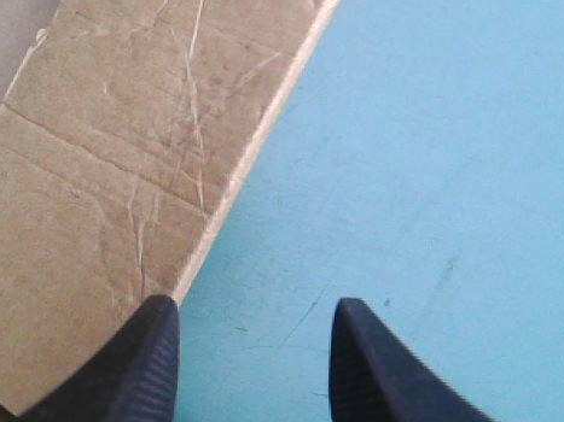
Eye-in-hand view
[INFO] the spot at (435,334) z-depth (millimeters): 314
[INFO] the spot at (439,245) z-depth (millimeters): 311
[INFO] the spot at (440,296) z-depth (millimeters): 313
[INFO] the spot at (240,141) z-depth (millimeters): 173
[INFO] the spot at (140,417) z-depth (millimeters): 87
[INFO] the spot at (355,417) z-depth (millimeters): 102
